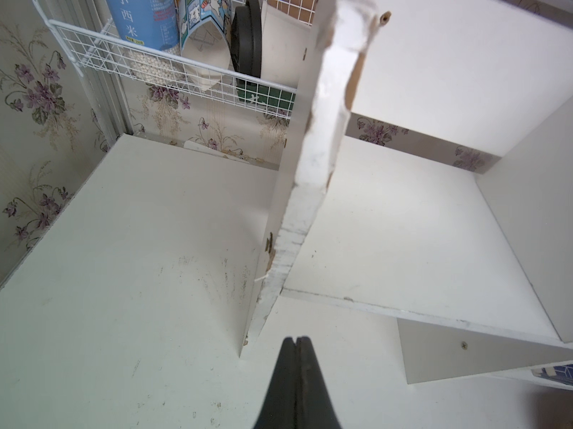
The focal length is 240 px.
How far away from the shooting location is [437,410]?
13.13 inches

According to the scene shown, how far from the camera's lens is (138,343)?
0.315 meters

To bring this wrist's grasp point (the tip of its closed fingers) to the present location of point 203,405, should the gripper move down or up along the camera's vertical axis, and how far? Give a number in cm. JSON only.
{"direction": "down", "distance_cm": 16.3}

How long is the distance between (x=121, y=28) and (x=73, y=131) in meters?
0.296

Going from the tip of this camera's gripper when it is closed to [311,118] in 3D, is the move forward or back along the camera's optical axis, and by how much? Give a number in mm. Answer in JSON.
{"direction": "back", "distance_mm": 35}

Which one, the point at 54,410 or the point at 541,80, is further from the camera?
the point at 54,410

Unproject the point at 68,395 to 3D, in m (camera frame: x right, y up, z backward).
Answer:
(-0.239, -0.186, -0.278)

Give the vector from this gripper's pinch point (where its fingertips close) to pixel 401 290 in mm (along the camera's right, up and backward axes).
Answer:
(64, 7, -45)

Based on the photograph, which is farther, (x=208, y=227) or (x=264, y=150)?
(x=264, y=150)

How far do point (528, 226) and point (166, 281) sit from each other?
0.414m

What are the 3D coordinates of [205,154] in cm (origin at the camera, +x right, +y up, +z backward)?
(-17.1, 11.9, -52.1)

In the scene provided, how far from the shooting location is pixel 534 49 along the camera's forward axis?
14.6 centimetres

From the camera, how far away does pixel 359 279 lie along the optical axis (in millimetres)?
139

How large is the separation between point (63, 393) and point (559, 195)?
0.491 metres

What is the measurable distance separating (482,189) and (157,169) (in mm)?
505

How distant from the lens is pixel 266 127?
51.5cm

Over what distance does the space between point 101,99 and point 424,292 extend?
23.30 inches

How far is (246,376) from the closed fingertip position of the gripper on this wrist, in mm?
271

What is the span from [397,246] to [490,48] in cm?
13.5

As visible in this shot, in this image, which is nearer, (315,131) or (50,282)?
(315,131)

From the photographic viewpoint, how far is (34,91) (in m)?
0.364

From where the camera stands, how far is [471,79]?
163 mm

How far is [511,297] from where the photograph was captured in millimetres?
156

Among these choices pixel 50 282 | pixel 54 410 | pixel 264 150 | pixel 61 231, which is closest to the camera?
pixel 54 410

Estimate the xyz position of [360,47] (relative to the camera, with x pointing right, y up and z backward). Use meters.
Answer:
(0.017, 0.035, -0.053)

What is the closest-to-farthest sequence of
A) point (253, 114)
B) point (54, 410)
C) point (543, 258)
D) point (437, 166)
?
point (543, 258)
point (437, 166)
point (54, 410)
point (253, 114)

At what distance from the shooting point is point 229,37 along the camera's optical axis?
247 millimetres
